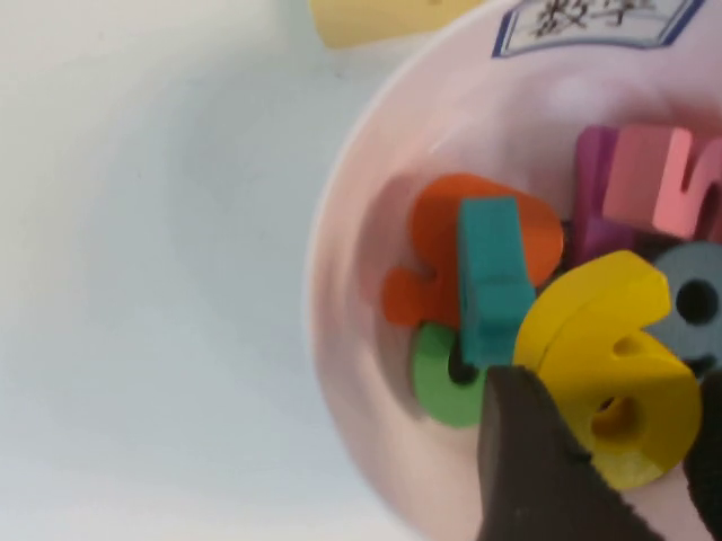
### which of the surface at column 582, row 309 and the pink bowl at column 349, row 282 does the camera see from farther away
the pink bowl at column 349, row 282

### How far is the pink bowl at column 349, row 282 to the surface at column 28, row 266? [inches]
~3 inches

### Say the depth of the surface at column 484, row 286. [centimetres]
~15 centimetres

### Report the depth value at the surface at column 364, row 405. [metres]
~0.16 metres

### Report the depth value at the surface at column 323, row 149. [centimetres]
~18 centimetres

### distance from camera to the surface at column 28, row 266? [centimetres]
~18 centimetres

